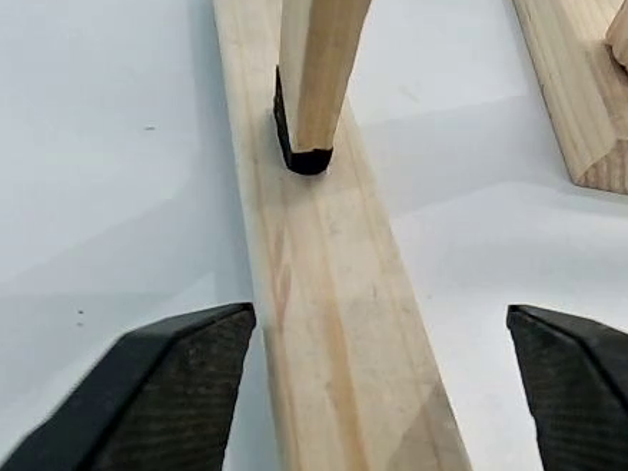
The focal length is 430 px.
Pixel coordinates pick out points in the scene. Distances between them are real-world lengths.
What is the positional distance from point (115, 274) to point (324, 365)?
6.2cm

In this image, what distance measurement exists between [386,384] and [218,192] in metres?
0.08

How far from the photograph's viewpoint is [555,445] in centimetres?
7.1

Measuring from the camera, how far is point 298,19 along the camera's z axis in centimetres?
9.0

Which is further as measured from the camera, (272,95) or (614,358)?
(272,95)

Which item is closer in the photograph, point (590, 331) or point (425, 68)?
point (590, 331)

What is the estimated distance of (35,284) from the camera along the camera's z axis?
0.12 metres

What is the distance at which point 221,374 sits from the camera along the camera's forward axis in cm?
8.5

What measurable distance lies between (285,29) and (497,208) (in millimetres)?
92

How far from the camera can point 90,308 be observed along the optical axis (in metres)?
0.11

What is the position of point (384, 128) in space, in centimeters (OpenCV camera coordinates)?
(2.7, -4.0, 16.7)

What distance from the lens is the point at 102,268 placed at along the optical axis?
0.12m

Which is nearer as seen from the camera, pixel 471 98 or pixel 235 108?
pixel 235 108

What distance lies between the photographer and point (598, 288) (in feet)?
0.43

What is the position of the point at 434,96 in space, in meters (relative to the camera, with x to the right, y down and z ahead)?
(0.050, -0.057, 0.183)

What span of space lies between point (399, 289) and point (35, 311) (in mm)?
87

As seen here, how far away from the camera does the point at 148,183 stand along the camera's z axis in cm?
13.8

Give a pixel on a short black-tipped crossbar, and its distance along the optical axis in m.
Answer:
[324,27], 0.086 m
